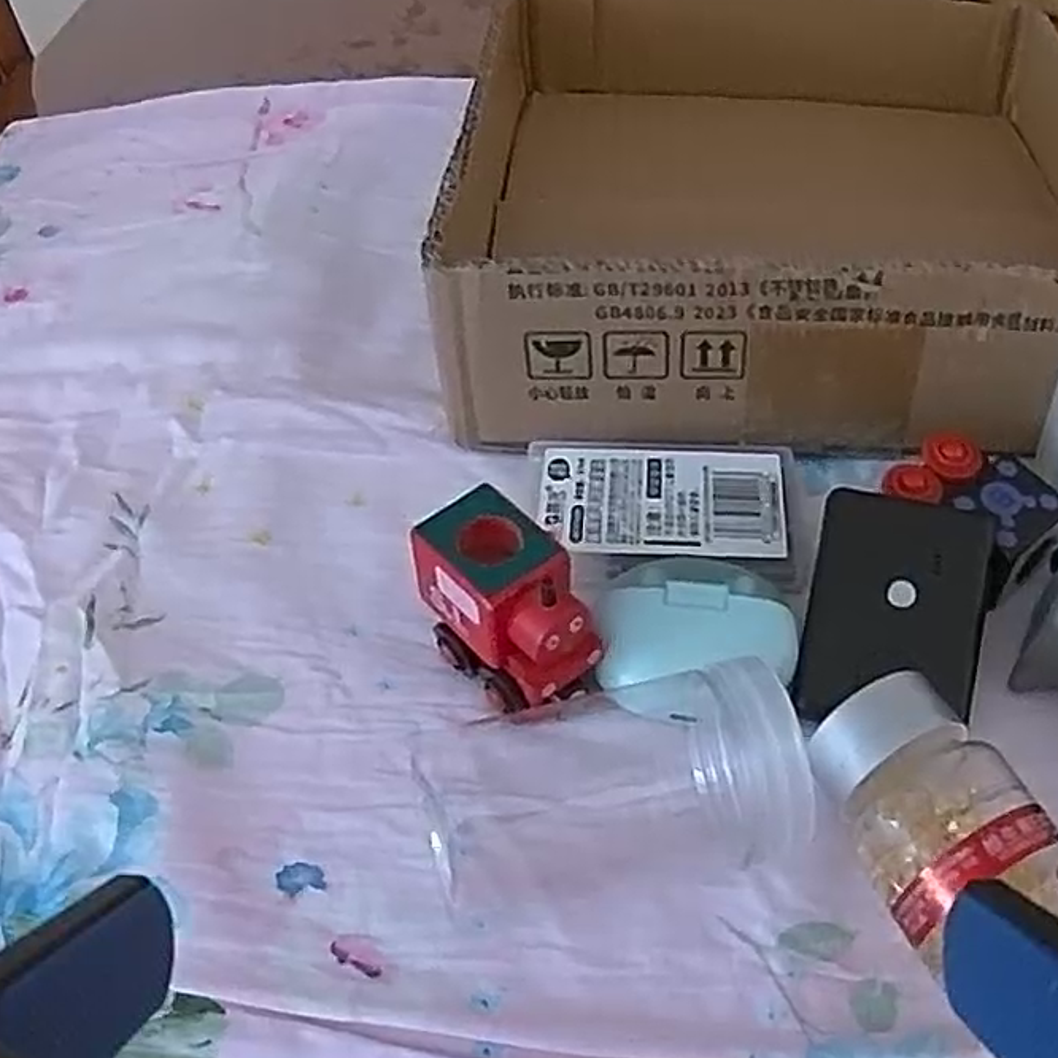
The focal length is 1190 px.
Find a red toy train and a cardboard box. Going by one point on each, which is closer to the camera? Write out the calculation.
Red toy train: pixel (515, 626), depth: about 30.5 cm
Cardboard box: pixel (728, 212), depth: about 45.9 cm
Compare the depths: 30.5 < 45.9
Answer: red toy train
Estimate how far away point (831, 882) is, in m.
0.295
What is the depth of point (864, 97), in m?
0.522
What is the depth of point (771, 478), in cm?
37.1
